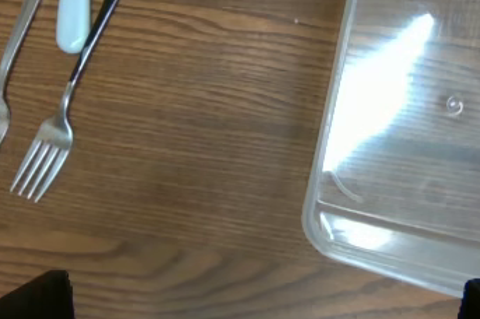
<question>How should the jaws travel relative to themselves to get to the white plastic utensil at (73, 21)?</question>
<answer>Left by 0.129 metres / up by 0.006 metres / forward by 0.231 metres.</answer>
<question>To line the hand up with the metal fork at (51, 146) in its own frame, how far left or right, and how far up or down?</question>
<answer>Left by 0.144 metres / down by 0.068 metres.</answer>
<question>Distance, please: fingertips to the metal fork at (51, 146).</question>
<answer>Roughly 0.252 metres.</answer>
